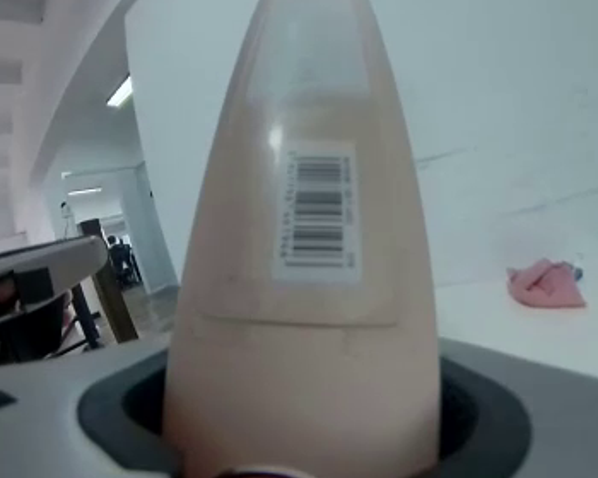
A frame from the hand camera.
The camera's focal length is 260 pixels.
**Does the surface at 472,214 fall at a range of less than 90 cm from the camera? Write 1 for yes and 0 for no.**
1

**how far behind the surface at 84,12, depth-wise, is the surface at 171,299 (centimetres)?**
Measured from the camera, the surface at 171,299 sits behind the surface at 84,12 by 305.3 cm.

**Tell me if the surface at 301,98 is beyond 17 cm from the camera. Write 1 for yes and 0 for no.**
0

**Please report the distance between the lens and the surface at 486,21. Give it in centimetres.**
The range from the camera to the surface at 486,21 is 35.4 cm.

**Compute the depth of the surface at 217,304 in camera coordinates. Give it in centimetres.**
Measured from the camera, the surface at 217,304 is 7.2 cm away.

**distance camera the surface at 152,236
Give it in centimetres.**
Measured from the camera, the surface at 152,236 is 461.4 cm away.

